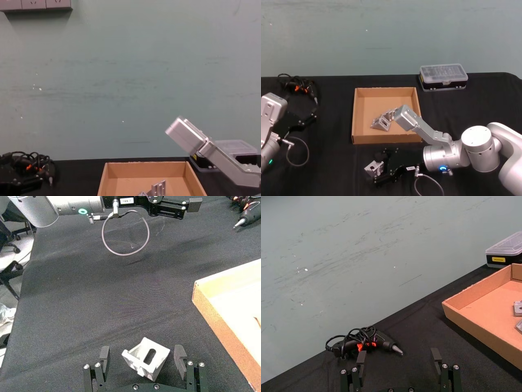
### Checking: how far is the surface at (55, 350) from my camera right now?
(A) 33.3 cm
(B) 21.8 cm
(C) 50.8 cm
B

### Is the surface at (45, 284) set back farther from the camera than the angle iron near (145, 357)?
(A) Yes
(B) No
A

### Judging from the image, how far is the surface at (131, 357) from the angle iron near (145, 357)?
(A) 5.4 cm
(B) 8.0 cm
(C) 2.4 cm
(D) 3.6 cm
D

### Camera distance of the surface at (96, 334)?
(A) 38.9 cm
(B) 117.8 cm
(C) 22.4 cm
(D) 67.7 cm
C

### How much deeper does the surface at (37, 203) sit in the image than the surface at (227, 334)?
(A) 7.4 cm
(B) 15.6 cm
A

